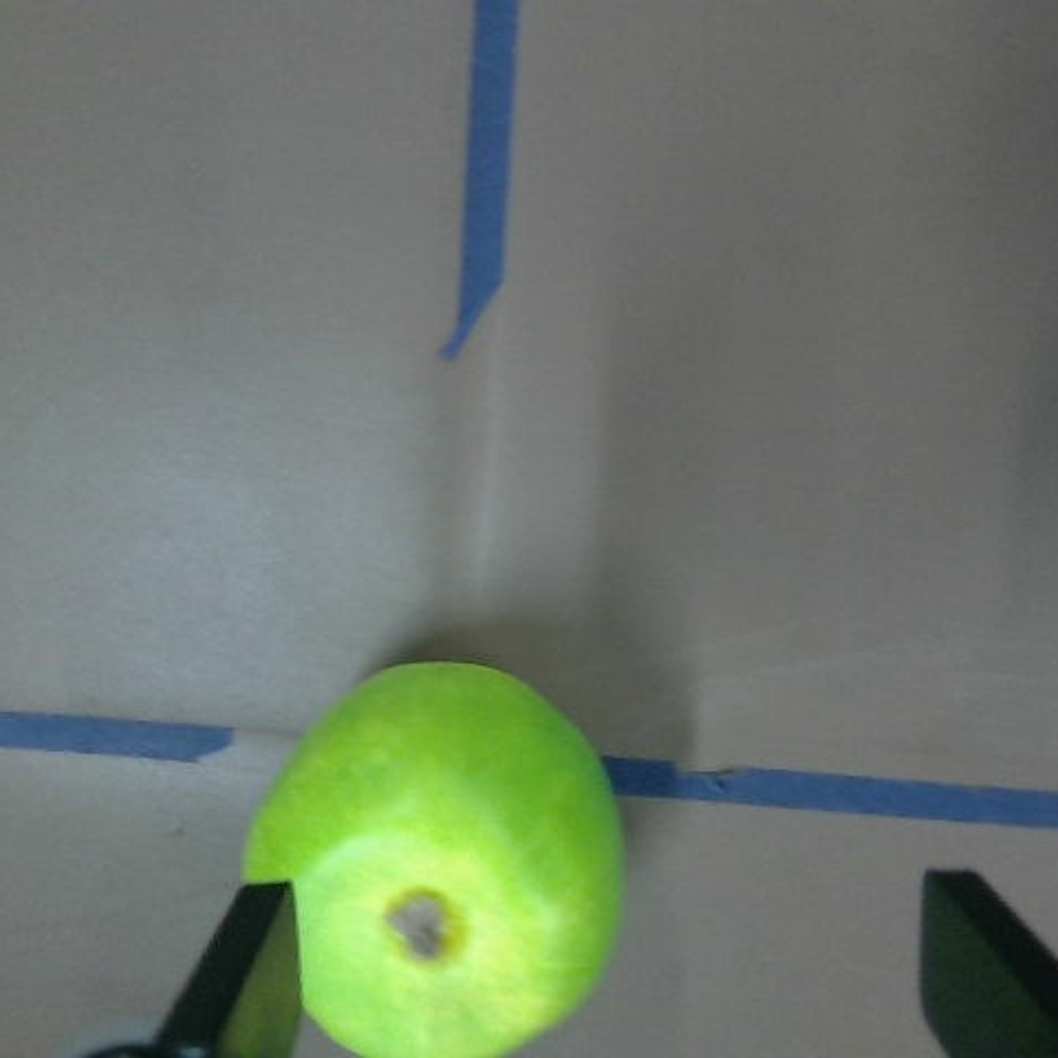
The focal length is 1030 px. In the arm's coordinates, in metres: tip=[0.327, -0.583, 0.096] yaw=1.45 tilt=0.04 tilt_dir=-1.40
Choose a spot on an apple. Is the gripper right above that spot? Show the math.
Apple: at (441, 821)
Spot straight below the gripper: (595, 785)
Gap right in the picture ≈ -0.028 m
Gap up in the picture ≈ 0.001 m
Picture right, in the arm's axes = (cos(yaw), sin(yaw)) = (cos(1.45), sin(1.45)) = (0.121, 0.993)
Picture up, in the arm's axes = (-sin(yaw), cos(yaw)) = (-0.993, 0.121)
Move = gap right · picture right + gap up · picture up = -0.028 · (0.121, 0.993) + 0.001 · (-0.993, 0.121) = (-0.004, -0.028) m
New position = tip + move = (0.327, -0.583) + (-0.004, -0.028) = (0.323, -0.611) m
Length of the move = √((-0.004)² + (-0.028)²) = 0.028 m
Lined up (within 0.02 m)? 0.028 ≥ 0.02, so no
